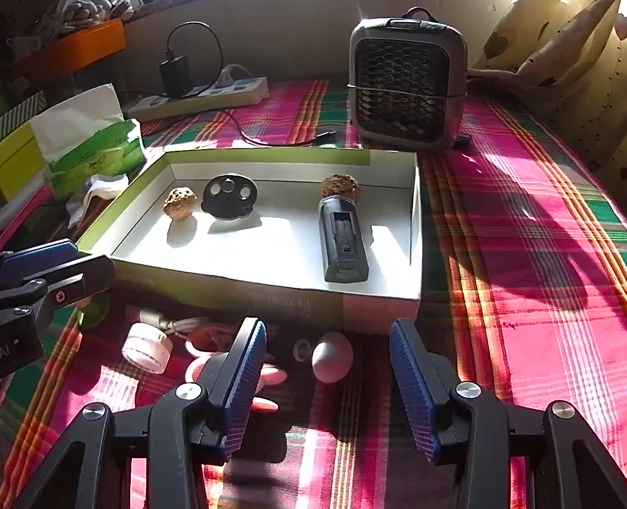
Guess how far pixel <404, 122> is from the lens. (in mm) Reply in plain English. The depth is 297 mm.
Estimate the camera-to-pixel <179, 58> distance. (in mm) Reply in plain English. 454 mm from the camera.
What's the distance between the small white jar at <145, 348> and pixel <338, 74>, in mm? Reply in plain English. Straight line: 586 mm.
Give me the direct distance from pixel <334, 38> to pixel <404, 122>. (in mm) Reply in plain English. roughly 366 mm
